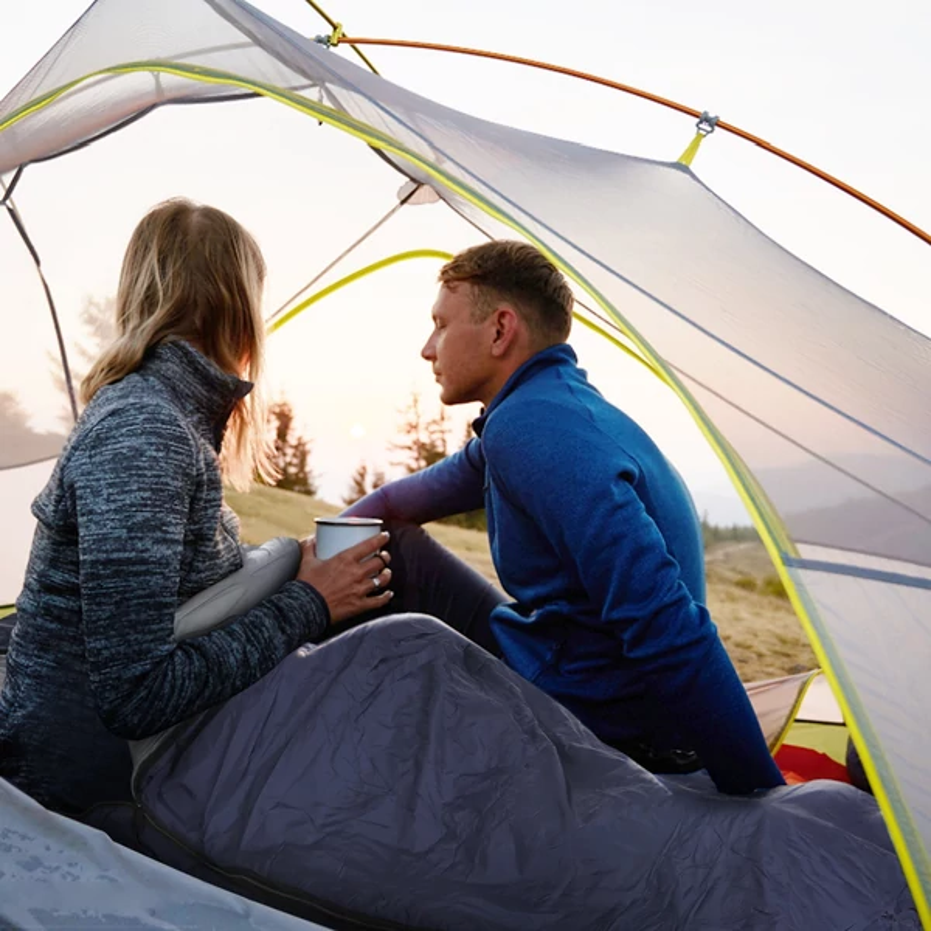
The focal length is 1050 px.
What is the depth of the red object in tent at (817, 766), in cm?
192.7
